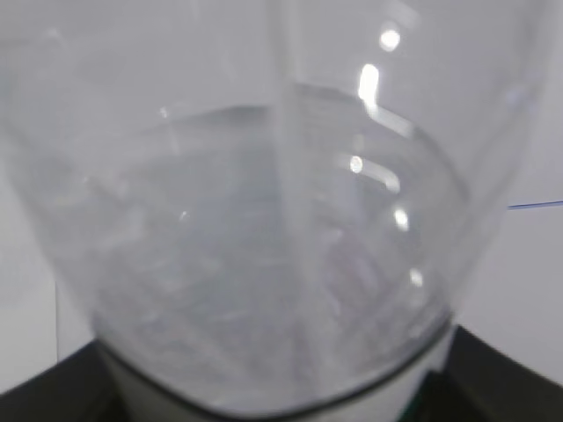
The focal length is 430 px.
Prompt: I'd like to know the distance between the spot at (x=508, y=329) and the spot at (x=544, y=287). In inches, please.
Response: 1.2 in.

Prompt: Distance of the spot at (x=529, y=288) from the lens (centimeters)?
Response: 24.7 cm.

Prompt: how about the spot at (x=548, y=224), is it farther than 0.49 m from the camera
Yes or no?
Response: No.

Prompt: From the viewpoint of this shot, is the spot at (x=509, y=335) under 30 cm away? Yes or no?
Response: Yes.

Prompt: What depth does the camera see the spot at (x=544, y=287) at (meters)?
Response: 0.245 m.

